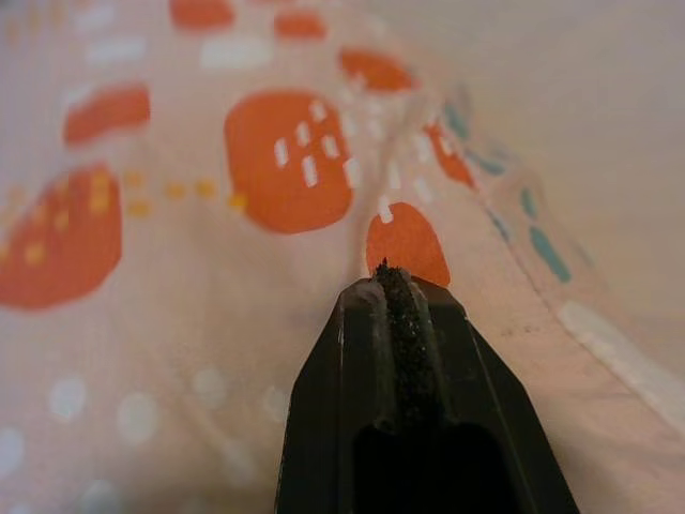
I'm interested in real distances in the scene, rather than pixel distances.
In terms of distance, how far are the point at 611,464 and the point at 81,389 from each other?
0.353 ft

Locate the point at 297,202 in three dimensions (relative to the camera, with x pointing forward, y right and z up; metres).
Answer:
(0.116, -0.012, 0.013)

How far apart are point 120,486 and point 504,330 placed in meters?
0.089

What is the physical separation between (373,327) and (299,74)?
0.302 feet

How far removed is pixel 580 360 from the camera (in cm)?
10.8

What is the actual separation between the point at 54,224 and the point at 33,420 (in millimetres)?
46

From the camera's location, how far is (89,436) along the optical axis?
0.270ft

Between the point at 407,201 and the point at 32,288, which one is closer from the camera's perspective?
the point at 32,288

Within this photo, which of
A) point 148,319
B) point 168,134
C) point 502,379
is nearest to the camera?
point 502,379

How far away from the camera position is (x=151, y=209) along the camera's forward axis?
0.349ft

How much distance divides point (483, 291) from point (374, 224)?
0.034 m

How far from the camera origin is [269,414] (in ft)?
0.287

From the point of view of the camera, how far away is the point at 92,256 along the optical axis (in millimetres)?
100

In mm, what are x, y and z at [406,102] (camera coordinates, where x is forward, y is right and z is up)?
(145, 21, 50)

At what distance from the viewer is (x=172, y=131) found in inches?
4.68

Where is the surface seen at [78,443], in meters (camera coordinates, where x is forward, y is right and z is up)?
(0.082, -0.050, -0.036)

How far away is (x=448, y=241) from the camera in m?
0.122

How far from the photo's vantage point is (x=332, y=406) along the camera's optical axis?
6.4 cm

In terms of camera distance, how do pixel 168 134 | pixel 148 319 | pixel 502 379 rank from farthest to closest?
pixel 168 134 > pixel 148 319 > pixel 502 379

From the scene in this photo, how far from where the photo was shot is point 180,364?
89mm

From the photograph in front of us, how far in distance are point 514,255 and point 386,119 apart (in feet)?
0.188

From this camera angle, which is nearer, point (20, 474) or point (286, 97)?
point (20, 474)

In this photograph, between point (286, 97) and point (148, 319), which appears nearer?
point (148, 319)
